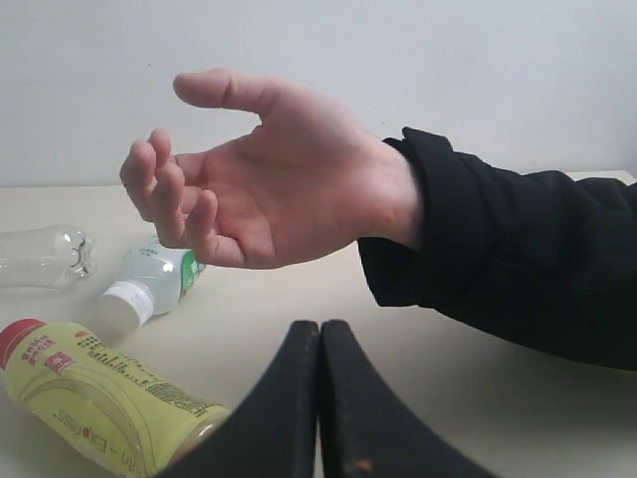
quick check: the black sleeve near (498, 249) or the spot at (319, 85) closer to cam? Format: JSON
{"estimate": "black sleeve near (498, 249)"}
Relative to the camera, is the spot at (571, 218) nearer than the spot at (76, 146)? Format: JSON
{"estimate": true}
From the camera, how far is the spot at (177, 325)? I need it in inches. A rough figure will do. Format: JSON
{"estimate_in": 17}
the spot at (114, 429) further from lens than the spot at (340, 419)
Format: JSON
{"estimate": true}
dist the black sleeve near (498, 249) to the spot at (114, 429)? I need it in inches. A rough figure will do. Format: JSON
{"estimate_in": 9}
